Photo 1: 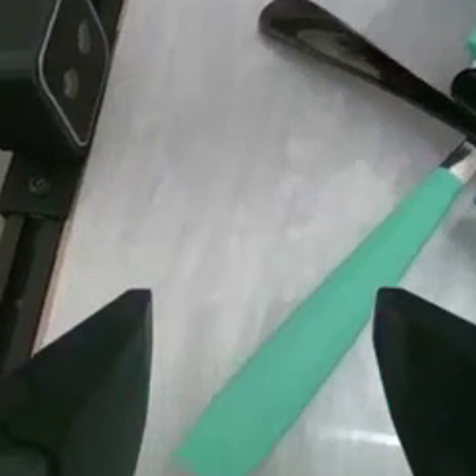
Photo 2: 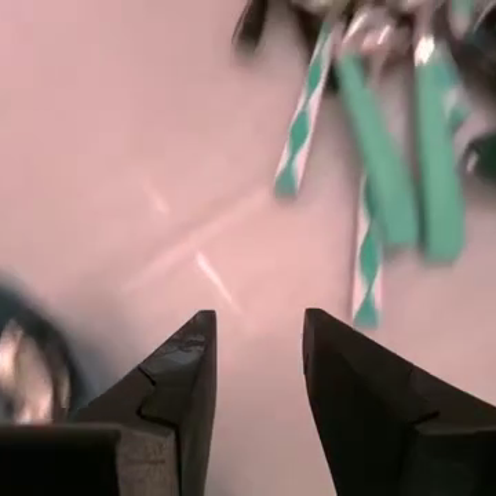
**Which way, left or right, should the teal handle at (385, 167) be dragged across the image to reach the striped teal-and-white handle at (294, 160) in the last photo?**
left

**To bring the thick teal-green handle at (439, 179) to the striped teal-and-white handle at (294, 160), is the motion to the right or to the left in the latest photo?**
left

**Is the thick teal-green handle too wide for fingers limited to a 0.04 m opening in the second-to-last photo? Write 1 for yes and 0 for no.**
0

